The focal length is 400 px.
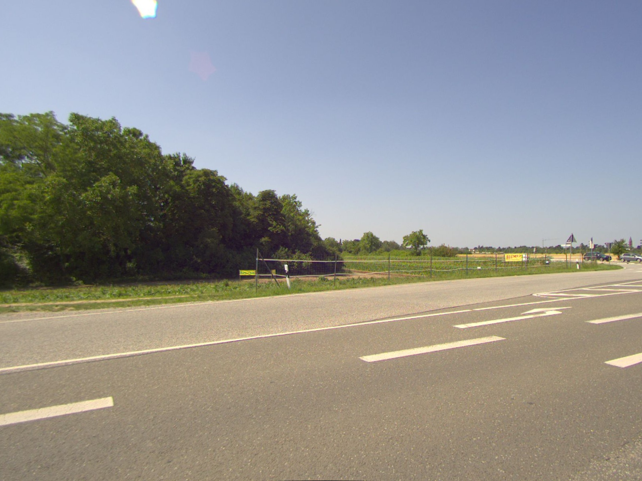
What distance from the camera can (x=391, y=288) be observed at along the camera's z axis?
14.6 metres

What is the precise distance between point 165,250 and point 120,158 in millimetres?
9973

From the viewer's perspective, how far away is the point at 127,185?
108 feet

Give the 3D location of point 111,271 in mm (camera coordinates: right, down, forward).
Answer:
(-20645, 2996, 39182)

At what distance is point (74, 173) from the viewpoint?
124ft

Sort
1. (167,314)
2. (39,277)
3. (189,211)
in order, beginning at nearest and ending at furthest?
(167,314), (39,277), (189,211)

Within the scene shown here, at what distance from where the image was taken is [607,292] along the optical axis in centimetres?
1291

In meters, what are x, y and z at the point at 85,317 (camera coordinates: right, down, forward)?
(-5.07, 1.59, 8.57)

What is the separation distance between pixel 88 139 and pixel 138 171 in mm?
4787

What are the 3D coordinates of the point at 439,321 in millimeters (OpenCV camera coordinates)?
(2272, 1505, 7572)

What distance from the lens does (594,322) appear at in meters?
7.81

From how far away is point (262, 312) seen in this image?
888 cm

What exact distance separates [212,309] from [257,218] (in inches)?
1610

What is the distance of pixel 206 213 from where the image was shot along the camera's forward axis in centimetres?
4416

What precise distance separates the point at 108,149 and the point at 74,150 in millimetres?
5806

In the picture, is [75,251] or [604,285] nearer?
[604,285]

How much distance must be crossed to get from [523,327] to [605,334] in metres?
1.27

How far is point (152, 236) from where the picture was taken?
43.8 m

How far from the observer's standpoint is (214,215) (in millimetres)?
44429

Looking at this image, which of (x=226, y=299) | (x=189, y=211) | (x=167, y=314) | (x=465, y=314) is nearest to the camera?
(x=465, y=314)

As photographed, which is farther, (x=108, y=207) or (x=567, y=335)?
(x=108, y=207)

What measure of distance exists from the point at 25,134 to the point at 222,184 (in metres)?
19.3

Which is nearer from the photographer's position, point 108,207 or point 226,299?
point 226,299
